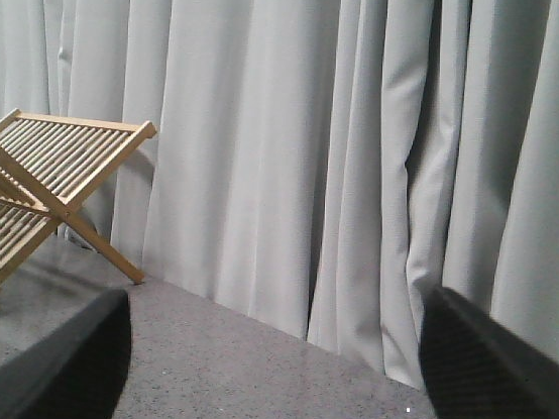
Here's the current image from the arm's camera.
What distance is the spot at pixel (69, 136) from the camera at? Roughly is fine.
approximately 924 mm
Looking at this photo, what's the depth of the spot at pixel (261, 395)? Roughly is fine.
approximately 536 mm
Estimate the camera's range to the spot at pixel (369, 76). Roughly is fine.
approximately 571 mm
